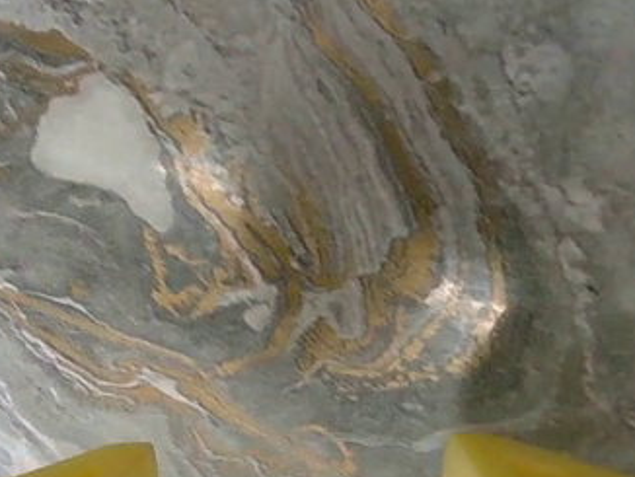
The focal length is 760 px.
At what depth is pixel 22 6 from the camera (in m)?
0.09

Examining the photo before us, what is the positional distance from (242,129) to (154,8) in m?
0.02

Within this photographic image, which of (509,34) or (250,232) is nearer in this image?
(509,34)

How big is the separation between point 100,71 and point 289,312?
3.8cm

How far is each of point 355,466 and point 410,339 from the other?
24mm

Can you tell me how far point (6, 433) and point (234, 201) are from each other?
2.69 inches

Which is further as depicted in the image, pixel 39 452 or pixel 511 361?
pixel 39 452

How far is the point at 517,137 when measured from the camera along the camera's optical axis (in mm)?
79

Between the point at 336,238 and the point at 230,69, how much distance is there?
23 mm

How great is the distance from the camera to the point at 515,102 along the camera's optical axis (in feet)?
0.25

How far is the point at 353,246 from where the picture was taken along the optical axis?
91 mm

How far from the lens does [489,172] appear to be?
0.267 feet

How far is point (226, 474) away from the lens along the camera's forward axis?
0.12 metres

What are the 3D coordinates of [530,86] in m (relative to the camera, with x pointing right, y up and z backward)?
(0.021, 0.015, -0.076)

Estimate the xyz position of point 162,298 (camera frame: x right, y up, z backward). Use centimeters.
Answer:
(-2.1, -0.8, -10.5)

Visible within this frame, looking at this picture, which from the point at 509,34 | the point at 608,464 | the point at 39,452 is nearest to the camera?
the point at 509,34

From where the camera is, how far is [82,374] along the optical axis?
0.385 ft

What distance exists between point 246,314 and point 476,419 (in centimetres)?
3.2

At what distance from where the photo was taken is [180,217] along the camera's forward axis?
97 millimetres

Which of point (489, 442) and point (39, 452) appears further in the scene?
point (39, 452)

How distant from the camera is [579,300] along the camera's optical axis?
85 millimetres

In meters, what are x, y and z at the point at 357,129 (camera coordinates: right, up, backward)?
(0.004, 0.012, -0.084)

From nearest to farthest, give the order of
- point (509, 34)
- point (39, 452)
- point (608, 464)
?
point (509, 34)
point (608, 464)
point (39, 452)
